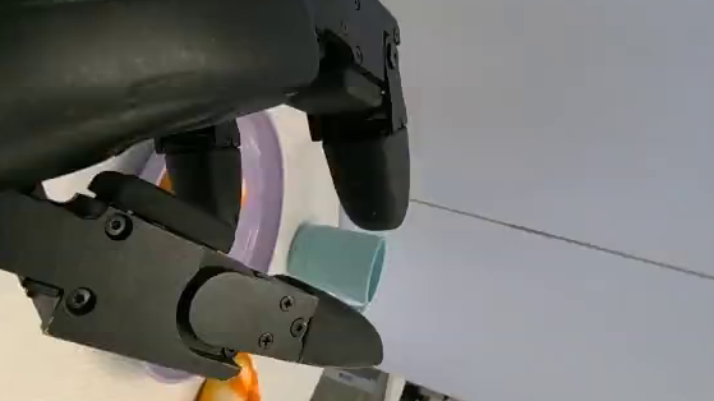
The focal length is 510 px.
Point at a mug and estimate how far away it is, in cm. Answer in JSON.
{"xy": [339, 264], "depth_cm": 55.3}
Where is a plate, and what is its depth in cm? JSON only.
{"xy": [265, 190], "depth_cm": 43.3}
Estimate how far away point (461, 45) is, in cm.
53.0
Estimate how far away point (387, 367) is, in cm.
90.2
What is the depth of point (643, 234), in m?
0.550
